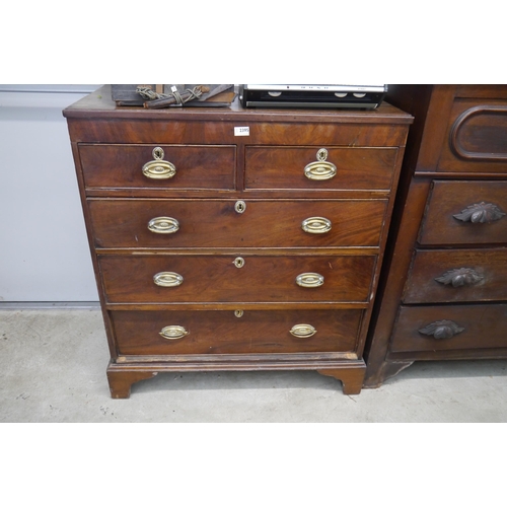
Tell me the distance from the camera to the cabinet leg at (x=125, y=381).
2.08 m.
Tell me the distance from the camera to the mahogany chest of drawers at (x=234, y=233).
1.82 m.
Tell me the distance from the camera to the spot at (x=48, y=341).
2.37 m.
